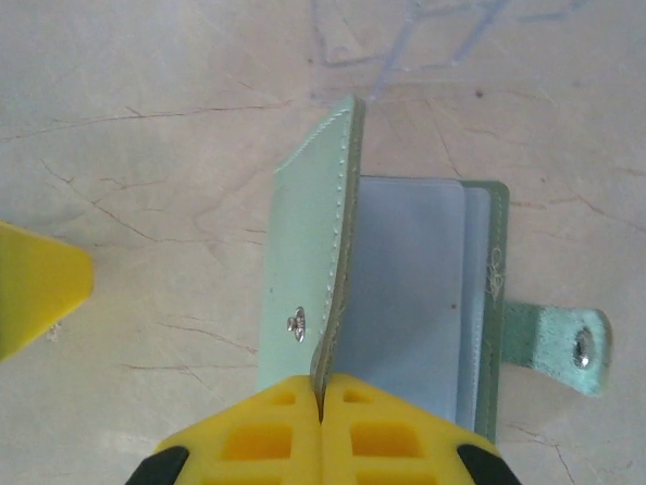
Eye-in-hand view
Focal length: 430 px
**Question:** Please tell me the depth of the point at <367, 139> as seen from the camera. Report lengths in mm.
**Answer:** The depth is 161 millimetres.

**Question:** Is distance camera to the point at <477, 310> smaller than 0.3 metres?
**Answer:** yep

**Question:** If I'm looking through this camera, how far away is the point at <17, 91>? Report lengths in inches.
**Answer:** That's 6.9 inches.

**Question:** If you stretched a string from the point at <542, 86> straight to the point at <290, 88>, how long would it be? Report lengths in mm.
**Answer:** Estimated: 93 millimetres.

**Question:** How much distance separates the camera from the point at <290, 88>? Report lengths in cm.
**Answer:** Close to 16.5 centimetres.

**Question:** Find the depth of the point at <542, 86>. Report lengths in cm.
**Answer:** The depth is 15.7 centimetres.

